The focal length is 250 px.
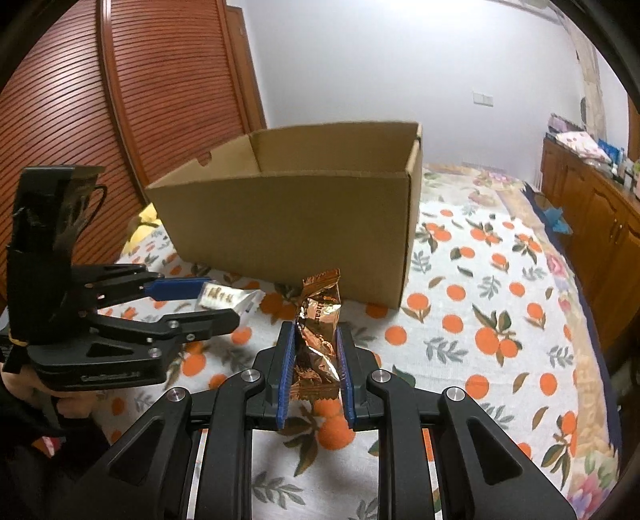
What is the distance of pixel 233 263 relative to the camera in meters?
0.268

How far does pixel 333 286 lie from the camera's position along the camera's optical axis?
5.17 inches

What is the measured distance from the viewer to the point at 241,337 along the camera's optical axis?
0.694 ft

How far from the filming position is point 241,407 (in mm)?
61

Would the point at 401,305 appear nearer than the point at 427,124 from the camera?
Yes

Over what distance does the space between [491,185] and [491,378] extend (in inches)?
47.74

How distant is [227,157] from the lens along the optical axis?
366 millimetres

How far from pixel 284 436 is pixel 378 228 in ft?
0.513

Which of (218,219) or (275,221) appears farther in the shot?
(218,219)

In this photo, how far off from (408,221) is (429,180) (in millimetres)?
1115

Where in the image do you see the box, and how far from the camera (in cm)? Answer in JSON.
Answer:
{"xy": [304, 223], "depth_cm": 18.2}

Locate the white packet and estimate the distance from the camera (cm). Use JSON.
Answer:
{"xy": [223, 297], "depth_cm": 16.7}

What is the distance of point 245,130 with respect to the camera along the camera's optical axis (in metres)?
1.168

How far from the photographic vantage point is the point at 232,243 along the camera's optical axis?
9.49 inches

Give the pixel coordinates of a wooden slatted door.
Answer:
[120, 99]

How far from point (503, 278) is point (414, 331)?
0.414ft

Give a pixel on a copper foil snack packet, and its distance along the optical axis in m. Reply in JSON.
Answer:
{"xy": [318, 328], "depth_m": 0.113}

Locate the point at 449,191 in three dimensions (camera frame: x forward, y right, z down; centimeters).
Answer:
(96.8, 62.2, -33.9)

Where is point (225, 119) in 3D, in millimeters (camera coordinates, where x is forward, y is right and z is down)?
(1023, -444, -731)

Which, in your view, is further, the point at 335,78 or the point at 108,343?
the point at 335,78

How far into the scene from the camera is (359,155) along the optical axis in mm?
349
